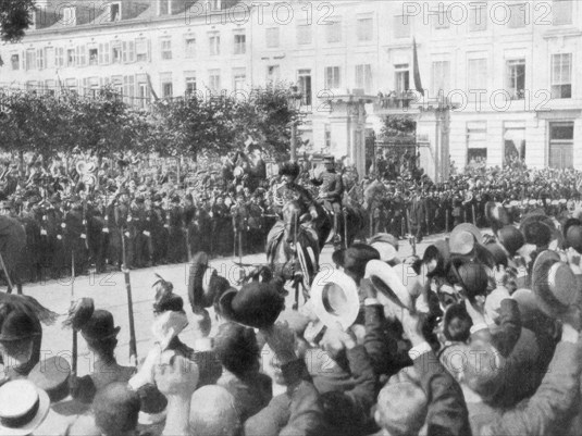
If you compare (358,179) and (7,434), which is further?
(358,179)

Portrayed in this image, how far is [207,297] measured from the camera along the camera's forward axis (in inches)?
275

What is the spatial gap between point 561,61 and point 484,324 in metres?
15.5

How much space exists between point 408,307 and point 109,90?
1680cm

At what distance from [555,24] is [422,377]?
17986mm

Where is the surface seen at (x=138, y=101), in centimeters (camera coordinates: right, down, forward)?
(-399, -305, 2400)

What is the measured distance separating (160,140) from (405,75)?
661cm

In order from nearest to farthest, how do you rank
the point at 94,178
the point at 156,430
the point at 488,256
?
the point at 156,430, the point at 488,256, the point at 94,178

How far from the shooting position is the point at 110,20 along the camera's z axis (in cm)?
1619

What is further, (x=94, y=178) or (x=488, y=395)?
(x=94, y=178)

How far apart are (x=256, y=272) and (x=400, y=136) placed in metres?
19.3

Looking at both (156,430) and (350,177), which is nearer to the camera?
(156,430)

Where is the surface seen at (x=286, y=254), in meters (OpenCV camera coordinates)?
(-0.06, 0.48, 11.96)

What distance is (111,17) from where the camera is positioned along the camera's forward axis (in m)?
16.4

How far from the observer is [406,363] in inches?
172

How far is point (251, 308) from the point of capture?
173 inches

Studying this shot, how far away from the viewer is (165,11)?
1889cm

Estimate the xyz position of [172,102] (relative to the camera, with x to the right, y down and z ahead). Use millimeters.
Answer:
(-2752, -2676, 21283)

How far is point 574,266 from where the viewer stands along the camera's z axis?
22.7 ft

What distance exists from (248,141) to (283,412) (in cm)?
1778

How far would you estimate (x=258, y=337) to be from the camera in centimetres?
454

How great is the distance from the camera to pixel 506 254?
7401mm

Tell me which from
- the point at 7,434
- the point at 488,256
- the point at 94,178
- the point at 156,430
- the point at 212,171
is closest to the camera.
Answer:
the point at 7,434
